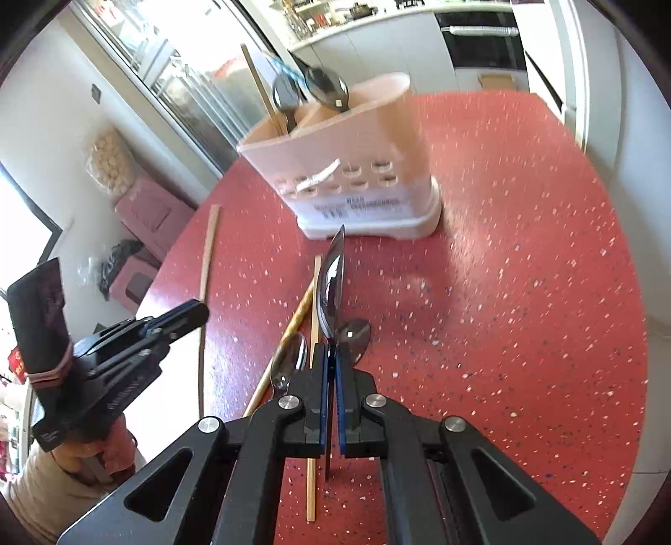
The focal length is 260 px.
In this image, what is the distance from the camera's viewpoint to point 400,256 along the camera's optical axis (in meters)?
0.228

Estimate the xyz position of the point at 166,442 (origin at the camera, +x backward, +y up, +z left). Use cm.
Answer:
(-23.2, -19.5, 20.3)

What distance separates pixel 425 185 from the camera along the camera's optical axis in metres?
0.192

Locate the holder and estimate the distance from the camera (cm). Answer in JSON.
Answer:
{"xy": [348, 167], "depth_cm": 18.4}

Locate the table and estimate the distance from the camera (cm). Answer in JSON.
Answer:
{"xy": [489, 154], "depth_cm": 24.3}

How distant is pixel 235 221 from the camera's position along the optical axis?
1.357ft

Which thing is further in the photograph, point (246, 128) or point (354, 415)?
point (246, 128)

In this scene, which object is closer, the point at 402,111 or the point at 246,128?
the point at 402,111

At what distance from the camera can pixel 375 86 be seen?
16.9 centimetres

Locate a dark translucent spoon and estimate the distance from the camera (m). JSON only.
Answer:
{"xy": [331, 284], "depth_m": 0.144}

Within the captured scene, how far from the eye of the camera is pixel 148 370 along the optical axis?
4.64 inches

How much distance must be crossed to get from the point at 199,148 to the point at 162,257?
0.712 metres

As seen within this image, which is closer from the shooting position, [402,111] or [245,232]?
[402,111]

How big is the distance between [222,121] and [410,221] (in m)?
0.868

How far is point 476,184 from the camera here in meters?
0.229

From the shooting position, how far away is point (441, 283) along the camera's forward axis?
0.196 meters

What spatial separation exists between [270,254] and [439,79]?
6.169ft

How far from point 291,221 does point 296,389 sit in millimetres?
276

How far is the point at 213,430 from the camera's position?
0.063 metres

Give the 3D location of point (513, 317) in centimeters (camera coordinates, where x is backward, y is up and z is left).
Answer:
(-15.3, -2.2, -13.5)
